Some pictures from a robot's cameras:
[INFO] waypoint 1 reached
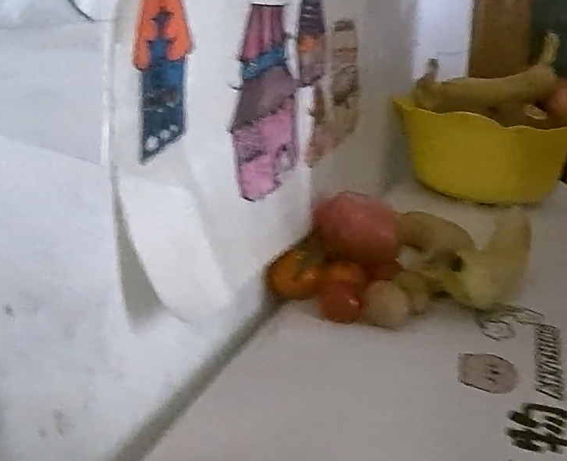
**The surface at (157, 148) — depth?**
About 24.5 centimeters

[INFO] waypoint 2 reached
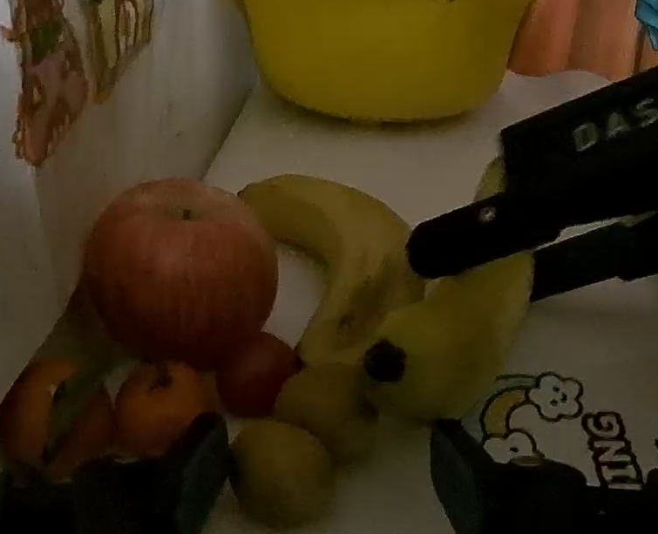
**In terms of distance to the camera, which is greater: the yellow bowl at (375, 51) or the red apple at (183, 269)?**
The yellow bowl

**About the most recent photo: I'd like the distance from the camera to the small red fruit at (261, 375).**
About 19.4 centimeters

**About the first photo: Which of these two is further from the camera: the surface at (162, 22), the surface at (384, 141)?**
The surface at (384, 141)

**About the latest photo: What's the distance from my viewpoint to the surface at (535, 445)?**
About 19.1 centimeters

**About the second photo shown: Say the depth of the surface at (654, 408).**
About 20.2 centimeters

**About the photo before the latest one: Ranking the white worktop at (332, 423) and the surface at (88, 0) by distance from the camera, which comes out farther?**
The white worktop at (332, 423)

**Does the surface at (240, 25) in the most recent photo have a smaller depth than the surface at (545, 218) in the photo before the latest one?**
Yes

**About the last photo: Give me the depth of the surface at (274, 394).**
About 19.3 centimeters

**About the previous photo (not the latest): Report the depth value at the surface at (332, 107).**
About 42.8 centimeters

